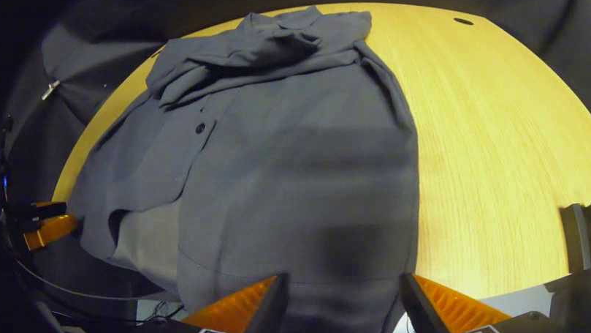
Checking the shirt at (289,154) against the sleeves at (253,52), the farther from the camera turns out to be the sleeves.
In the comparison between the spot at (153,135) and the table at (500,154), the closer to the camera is the table at (500,154).
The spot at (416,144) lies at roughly 0.180 m from the camera.
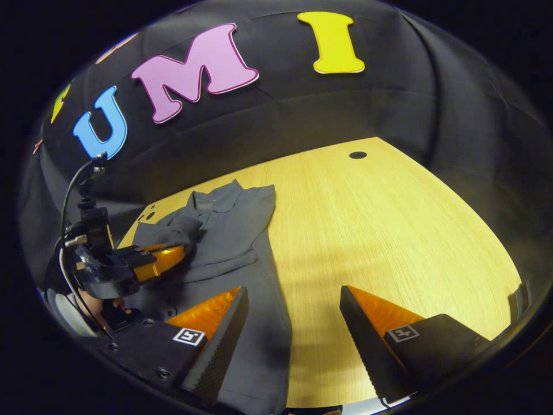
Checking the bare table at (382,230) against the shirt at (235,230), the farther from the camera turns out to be the shirt.
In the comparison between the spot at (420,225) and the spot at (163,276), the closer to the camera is the spot at (420,225).
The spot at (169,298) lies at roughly 0.275 m from the camera.
